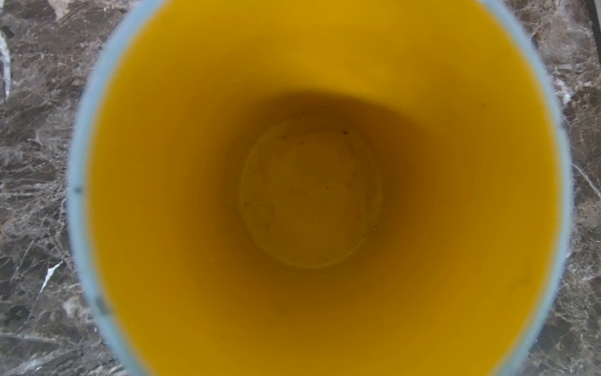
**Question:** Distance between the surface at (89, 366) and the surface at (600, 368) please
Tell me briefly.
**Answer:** distance from the surface at (89, 366) to the surface at (600, 368) is roughly 13.2 in

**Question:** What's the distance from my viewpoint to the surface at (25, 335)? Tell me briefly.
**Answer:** In this image, the depth of the surface at (25, 335) is roughly 7.2 in.

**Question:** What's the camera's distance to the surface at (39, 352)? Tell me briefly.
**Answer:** Relative to the camera, the surface at (39, 352) sits at a depth of 7.1 in.

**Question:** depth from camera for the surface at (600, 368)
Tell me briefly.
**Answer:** Measured from the camera, the surface at (600, 368) is 7.4 in away.

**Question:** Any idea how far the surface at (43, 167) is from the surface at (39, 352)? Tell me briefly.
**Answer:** Straight-line distance, the surface at (43, 167) to the surface at (39, 352): 3.9 in.

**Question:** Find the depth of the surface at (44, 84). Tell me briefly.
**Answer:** From where the picture was taken, the surface at (44, 84) is about 7.8 in away.

